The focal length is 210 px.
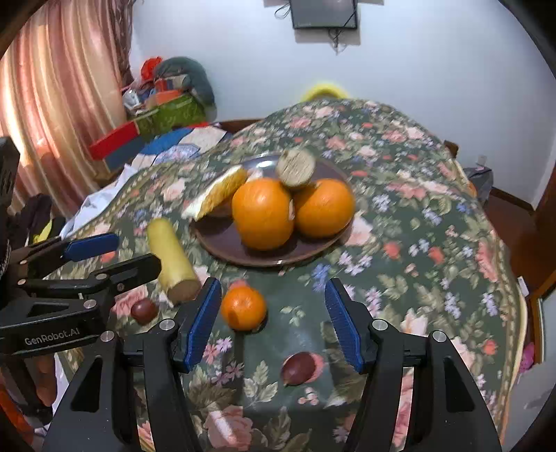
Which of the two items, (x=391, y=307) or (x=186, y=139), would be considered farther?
(x=186, y=139)

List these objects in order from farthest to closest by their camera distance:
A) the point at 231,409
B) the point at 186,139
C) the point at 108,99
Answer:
the point at 108,99 > the point at 186,139 > the point at 231,409

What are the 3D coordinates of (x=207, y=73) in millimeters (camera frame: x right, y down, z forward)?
(-502, -1240, 1307)

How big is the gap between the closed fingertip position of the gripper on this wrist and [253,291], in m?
0.03

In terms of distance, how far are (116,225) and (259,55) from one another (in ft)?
4.84

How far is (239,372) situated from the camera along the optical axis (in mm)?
129

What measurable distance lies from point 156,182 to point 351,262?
1.267 ft

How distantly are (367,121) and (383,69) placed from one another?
943mm

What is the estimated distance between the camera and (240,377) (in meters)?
0.13

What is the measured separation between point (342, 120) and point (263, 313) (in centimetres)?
50.9

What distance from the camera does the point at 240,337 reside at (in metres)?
0.15

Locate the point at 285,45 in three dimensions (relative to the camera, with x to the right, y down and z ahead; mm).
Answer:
(92, -1211, 1018)

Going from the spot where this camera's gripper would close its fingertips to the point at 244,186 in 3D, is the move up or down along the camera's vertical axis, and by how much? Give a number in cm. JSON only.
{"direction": "up", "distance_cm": 7.7}

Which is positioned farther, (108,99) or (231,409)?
(108,99)

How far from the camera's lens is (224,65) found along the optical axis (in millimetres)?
1237

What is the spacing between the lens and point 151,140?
1421 millimetres

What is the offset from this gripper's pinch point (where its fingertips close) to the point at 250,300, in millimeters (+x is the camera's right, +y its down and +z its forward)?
(-16, 14, 22)

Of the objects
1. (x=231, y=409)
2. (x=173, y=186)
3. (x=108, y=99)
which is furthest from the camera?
(x=108, y=99)

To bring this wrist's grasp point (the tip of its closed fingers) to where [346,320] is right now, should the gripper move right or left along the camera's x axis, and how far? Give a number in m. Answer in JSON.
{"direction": "right", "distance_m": 0.030}

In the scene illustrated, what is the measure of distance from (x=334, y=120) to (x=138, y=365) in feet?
1.86

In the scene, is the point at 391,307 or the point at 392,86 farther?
the point at 392,86

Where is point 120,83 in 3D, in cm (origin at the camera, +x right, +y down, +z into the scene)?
(-134.7, -131.5, 121.1)

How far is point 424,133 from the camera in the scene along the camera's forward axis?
17.12 inches

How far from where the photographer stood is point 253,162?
0.32 meters

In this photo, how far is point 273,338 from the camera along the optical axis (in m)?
0.15

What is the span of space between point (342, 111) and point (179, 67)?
1.43m

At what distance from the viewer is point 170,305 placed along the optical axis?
0.17 m
